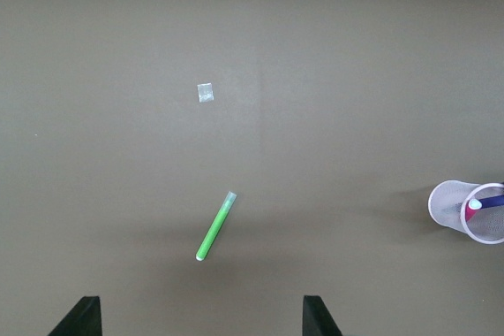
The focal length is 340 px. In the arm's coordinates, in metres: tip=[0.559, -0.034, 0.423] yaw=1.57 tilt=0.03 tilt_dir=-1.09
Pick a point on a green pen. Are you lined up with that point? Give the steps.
Green pen: at (215, 226)
Where the gripper would land: (224, 184)
Error right in the picture ≈ -0.017 m
Error up in the picture ≈ -0.070 m
Picture right, in the arm's axes = (cos(yaw), sin(yaw)) = (cos(1.57), sin(1.57)) = (0.001, 1.000)
Picture up, in the arm's axes = (-sin(yaw), cos(yaw)) = (-1.000, 0.001)
Move = error right × picture right + error up × picture up = -0.017 × (0.001, 1.000) + (-0.070) × (-1.000, 0.001) = (0.070, -0.017) m
Target = tip + move = (0.559, -0.034) + (0.070, -0.017) = (0.629, -0.051) m
Length of the move = √(0.070² + (-0.017)²) = 0.072 m
Lined up (within 0.02 m)? 0.072 ≥ 0.02, so no
